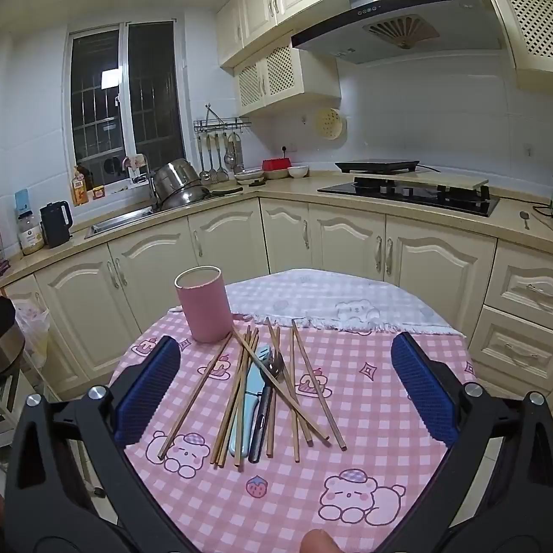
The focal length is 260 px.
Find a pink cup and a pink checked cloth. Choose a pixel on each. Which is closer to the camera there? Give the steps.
Pink cup: pixel (200, 286), depth: about 38.0 cm
Pink checked cloth: pixel (391, 461), depth: about 19.5 cm
Depths: 19.5 < 38.0
Answer: pink checked cloth
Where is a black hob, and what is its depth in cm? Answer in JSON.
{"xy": [477, 202], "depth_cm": 78.5}
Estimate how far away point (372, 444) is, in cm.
22.1
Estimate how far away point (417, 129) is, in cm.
112.5
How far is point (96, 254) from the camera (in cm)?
97.8
